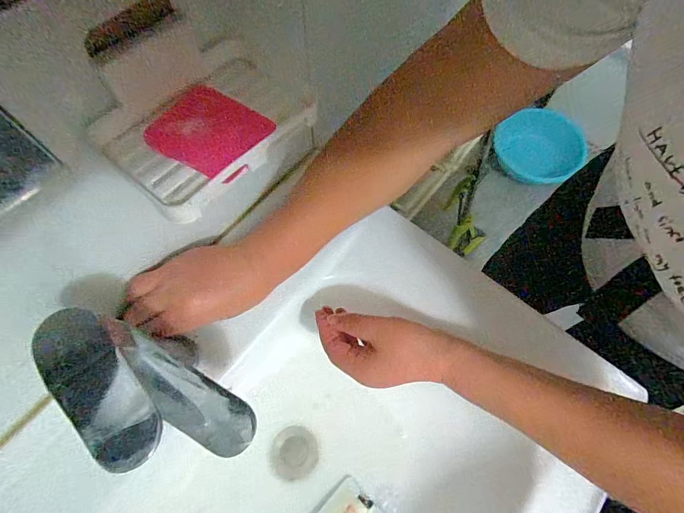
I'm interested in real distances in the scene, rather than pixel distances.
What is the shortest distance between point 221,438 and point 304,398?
0.780 feet

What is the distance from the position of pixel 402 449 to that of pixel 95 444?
346 mm

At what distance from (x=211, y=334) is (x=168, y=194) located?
0.208 metres

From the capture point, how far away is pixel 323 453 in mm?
452

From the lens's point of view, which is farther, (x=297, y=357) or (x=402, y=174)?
(x=297, y=357)

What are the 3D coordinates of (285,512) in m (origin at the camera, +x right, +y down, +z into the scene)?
(-0.067, 0.308, 0.425)

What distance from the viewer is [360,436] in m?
0.455

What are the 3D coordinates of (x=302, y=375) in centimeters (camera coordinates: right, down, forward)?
(-5.4, 16.2, 48.0)

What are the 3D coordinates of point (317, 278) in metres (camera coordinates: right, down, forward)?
(-0.030, 0.027, 0.434)

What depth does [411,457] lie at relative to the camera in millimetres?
431

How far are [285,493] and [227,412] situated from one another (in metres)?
0.250

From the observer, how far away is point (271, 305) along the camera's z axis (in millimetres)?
412

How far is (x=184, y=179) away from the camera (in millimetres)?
215

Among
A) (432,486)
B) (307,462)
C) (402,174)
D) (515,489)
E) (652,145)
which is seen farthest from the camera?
(307,462)

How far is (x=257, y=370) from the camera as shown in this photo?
1.556 ft

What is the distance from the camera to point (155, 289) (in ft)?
1.054

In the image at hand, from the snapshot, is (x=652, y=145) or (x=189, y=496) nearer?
(x=652, y=145)

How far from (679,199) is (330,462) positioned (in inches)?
17.12

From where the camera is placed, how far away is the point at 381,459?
0.439 metres

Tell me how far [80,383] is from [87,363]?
0.038 ft

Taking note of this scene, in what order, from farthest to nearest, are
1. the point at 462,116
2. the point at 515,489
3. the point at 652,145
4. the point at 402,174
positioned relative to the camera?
the point at 515,489, the point at 402,174, the point at 462,116, the point at 652,145

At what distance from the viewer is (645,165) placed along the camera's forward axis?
20.8 cm

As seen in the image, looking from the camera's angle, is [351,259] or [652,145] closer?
[652,145]
